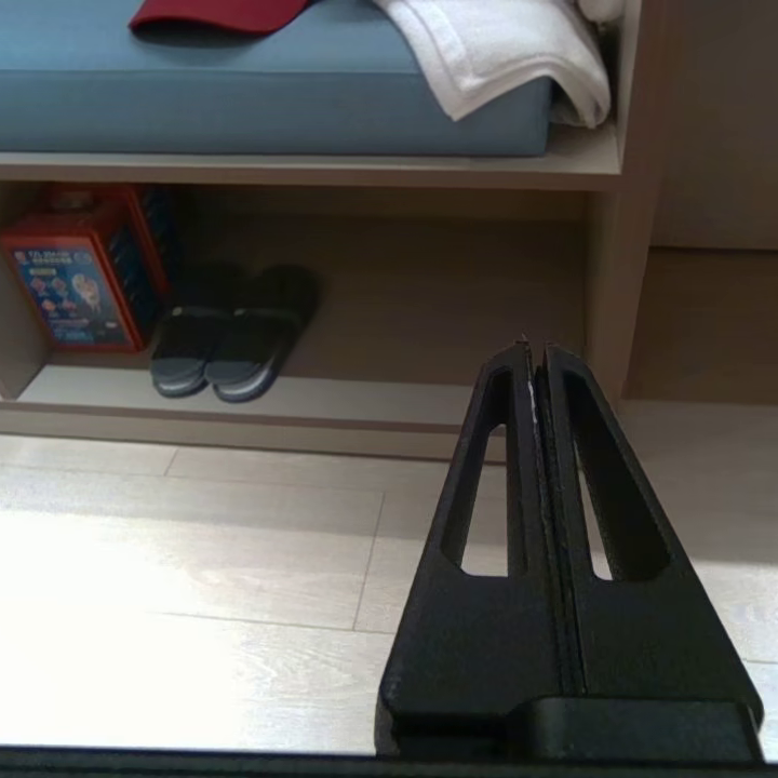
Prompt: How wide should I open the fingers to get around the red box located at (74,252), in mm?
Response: I'd say 160 millimetres.

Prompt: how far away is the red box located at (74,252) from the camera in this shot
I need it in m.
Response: Roughly 0.916 metres.

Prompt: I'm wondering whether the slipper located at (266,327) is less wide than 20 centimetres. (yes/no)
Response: yes

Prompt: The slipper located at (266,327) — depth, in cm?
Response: About 101.3 centimetres.

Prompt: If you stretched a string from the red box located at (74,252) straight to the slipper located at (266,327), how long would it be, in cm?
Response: Straight line: 26.1 centimetres.

